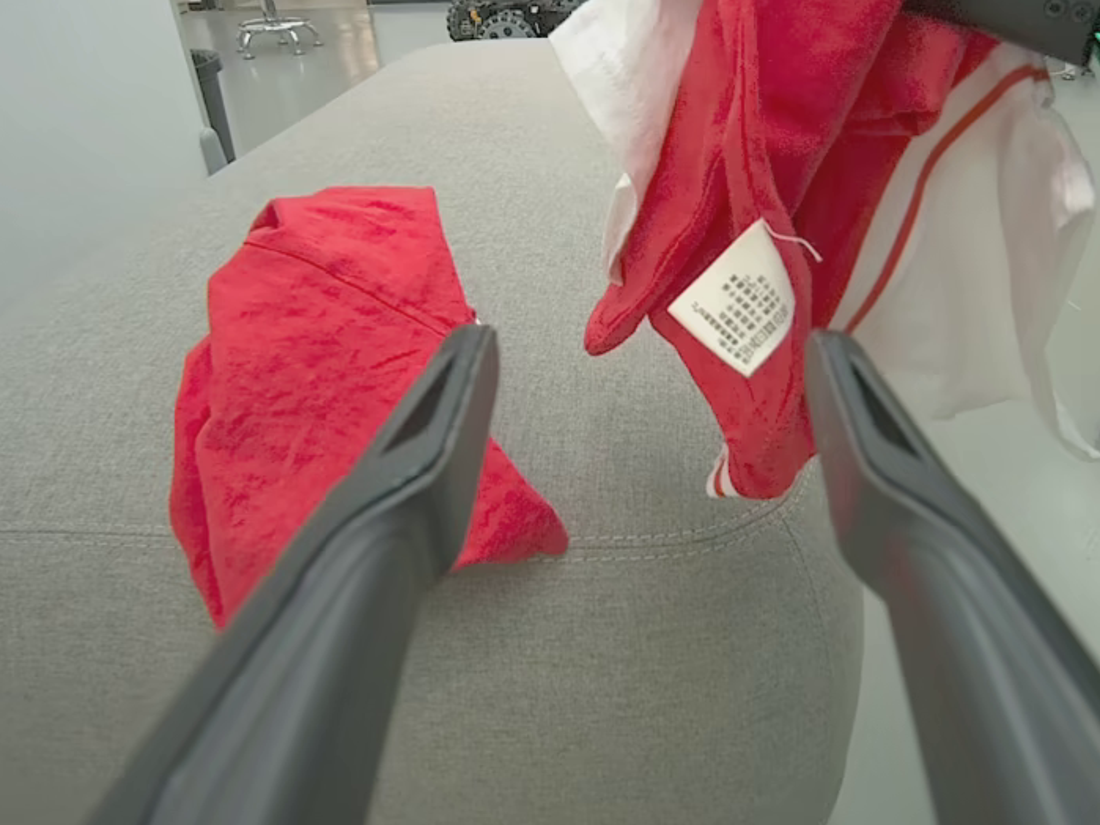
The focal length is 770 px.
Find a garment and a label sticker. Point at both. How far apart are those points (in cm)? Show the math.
Garment: at (337, 303), depth ≈ 31.7 cm
Label sticker: at (735, 307), depth ≈ 17.0 cm
Difference in the image plane ≈ 14.4 cm
Depth difference = 31.7 − 17.0 = 14.7 cm
Total distance = √(difference in the image plane² + depth difference²) = √(14.4² + 14.7²) = 20.6 cm
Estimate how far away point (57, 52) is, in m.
0.934
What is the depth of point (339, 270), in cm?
32.6
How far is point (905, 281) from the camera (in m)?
0.242
